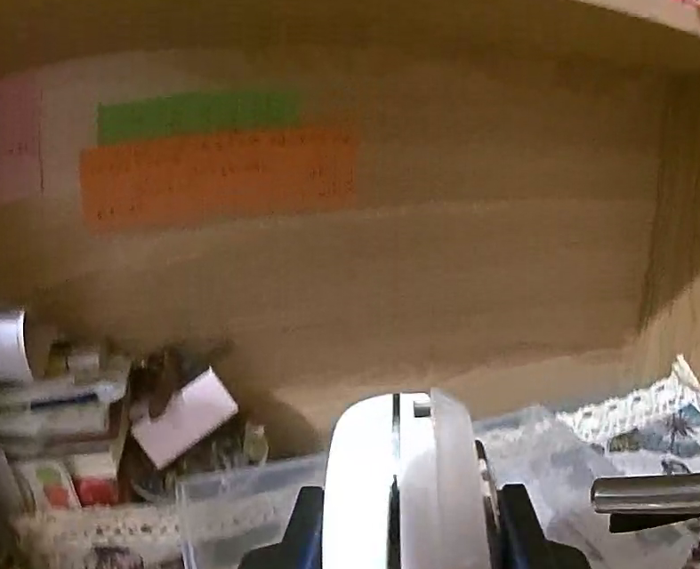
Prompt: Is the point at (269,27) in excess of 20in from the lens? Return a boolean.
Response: false

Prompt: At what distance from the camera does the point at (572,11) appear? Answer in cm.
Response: 21.5

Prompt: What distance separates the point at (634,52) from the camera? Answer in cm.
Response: 32.4

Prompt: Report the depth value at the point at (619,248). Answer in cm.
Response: 50.3

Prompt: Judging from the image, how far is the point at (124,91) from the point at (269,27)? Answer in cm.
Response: 11.3

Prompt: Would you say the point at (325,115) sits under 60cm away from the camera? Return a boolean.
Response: true

